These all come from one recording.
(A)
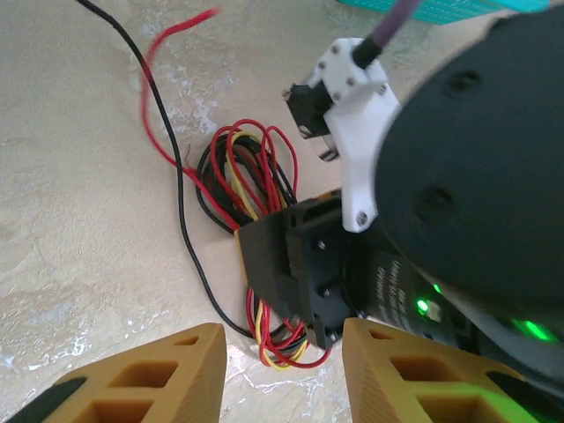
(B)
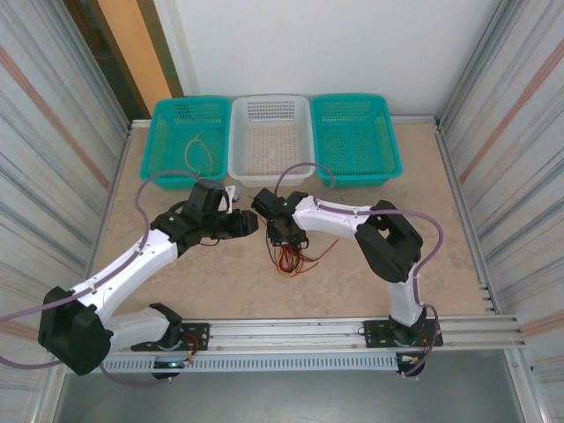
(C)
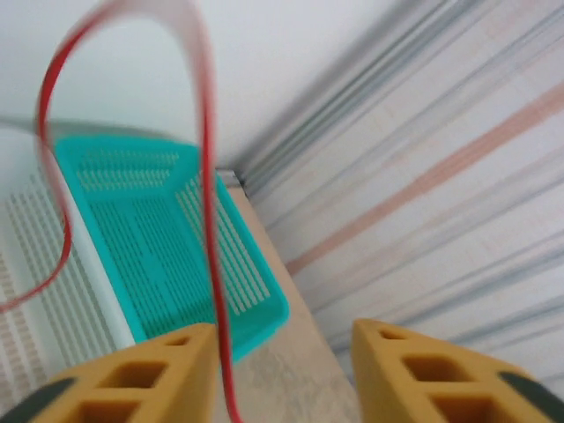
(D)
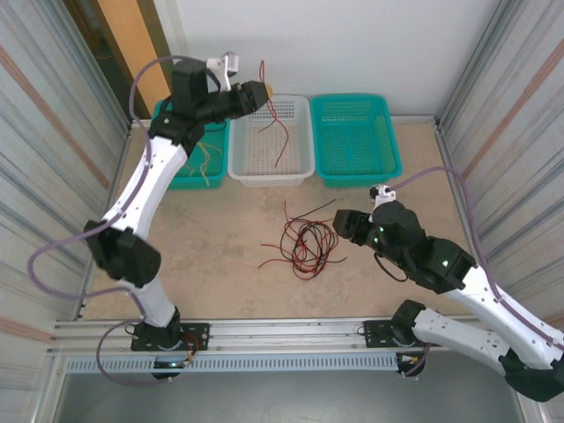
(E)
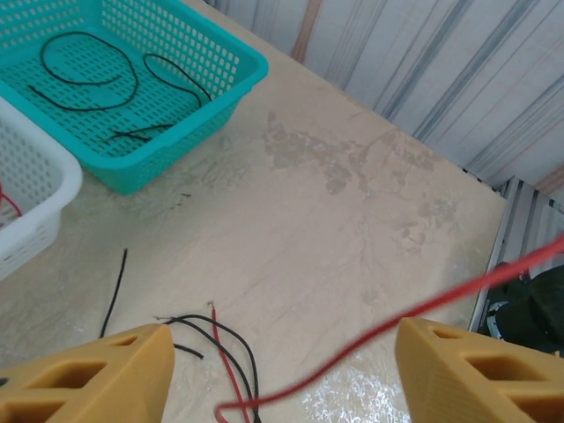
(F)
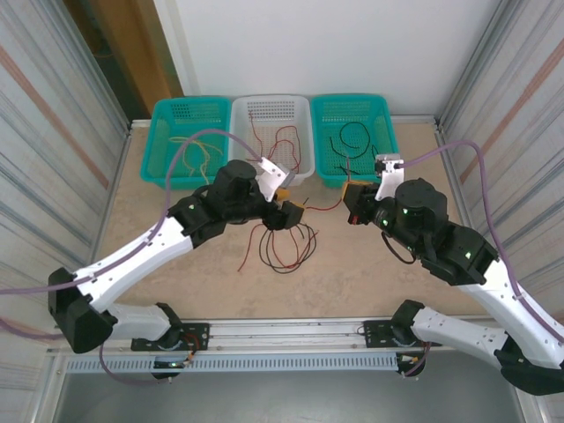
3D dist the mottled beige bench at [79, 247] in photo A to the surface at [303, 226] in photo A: 14 cm
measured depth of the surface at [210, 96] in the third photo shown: 62 cm
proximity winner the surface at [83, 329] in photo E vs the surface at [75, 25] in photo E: the surface at [83, 329] in photo E
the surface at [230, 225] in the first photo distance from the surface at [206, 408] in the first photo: 18 cm
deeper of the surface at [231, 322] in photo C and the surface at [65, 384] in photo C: the surface at [231, 322] in photo C
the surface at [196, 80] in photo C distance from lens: 57 cm
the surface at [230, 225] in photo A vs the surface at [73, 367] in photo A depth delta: 5 cm
